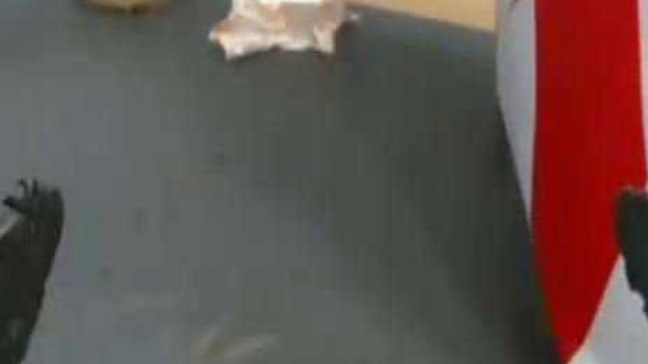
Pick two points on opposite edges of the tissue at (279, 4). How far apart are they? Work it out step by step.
True size: about 8.4 cm
Edges: (229, 8), (343, 1)
Size in the image = sqrt((343 - 229)^2 + (8 - 1)^2) = 114 px
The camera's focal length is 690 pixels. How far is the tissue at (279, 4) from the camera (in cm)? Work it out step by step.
Depth = focal length * true size / size in the image = 690 * 8.4 / 114 = 50.8 cm
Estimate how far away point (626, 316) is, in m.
0.20
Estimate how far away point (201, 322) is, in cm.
27.4
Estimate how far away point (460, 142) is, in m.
0.41
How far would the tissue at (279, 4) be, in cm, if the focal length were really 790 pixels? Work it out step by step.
Depth = focal length * true size / size in the image = 790 * 8.4 / 114 = 58.2 cm
